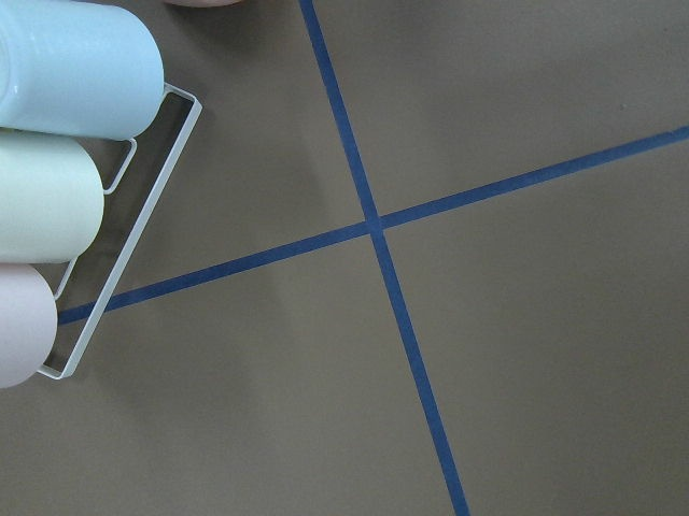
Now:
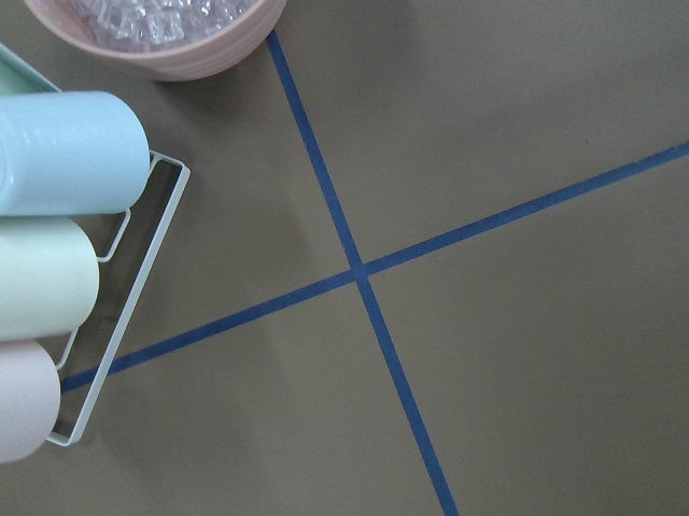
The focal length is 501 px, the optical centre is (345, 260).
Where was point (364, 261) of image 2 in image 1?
[380, 214]
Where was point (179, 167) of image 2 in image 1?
[190, 101]
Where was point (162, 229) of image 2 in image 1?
[169, 165]
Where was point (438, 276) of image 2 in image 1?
[455, 235]
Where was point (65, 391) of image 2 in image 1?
[59, 324]
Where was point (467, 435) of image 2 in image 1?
[471, 399]
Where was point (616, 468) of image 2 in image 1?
[618, 441]
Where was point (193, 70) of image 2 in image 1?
out of view
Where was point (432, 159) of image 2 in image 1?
[458, 112]
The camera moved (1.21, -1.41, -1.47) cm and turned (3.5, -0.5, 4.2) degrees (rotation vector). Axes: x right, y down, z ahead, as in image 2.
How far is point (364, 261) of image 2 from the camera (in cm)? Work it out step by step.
Same point in image 1: (380, 214)
Lens distortion: small
Corrected for the turn = (380, 214) rotated by (-3.5, 0.5, -4.2) degrees = (382, 242)
Disparity in y = 242 - 261 = -19 px
Pixels from centre = 242 - 260 = -18 px
Depth = (focal length * move down - pixels from centre * move ahead) / disparity = (501 * (-1.41) - (-18) * (-1.47)) / (-19) = (-706.41 - 26.46) / (-19) = -732.87 / (-19) = 38.6 cm
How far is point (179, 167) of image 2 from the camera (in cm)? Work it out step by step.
Same point in image 1: (190, 101)
Lens distortion: small
Corrected for the turn = (190, 101) rotated by (-3.5, 0.5, -4.2) degrees = (187, 146)
Disparity in y = 146 - 167 = -21 px
Pixels from centre = 146 - 260 = -114 px
Depth = (focal length * move down - pixels from centre * move ahead) / disparity = (501 * (-1.41) - (-114) * (-1.47)) / (-21) = (-706.41 - 167.58) / (-21) = -873.99 / (-21) = 41.6 cm
